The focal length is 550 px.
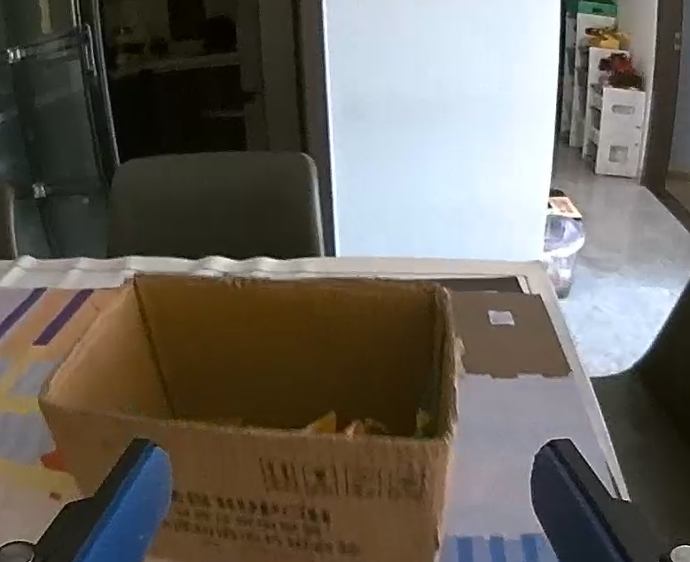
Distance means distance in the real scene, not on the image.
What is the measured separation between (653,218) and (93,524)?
3162 mm

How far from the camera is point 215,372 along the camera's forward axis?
1.391 ft

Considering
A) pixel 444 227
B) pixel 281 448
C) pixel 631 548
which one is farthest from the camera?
pixel 444 227

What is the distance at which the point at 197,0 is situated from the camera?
252.7 centimetres

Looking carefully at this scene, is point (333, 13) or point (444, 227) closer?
point (333, 13)

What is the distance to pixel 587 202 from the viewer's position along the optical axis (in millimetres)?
2889

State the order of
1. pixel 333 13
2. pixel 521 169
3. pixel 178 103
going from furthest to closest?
pixel 178 103 → pixel 521 169 → pixel 333 13

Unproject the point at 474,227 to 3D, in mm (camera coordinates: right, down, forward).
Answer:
(360, -149, 1496)

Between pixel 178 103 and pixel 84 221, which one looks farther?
pixel 178 103

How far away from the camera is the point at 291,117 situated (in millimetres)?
1560

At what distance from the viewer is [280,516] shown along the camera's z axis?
0.282m

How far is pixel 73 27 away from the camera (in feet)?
4.785

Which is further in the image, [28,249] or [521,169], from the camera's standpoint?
[28,249]

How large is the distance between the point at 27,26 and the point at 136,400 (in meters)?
1.701

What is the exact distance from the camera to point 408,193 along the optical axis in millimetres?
1471

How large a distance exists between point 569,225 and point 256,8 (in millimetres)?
1369

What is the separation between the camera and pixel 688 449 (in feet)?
2.135

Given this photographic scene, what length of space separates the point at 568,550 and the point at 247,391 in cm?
36.3

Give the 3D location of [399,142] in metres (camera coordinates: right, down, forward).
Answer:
(0.143, -0.364, 1.405)

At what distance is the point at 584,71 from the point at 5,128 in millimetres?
3574

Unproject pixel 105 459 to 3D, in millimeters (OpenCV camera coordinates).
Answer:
(-138, 102, 281)

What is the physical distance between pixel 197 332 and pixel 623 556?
369mm

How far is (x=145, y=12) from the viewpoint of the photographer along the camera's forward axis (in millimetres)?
2545
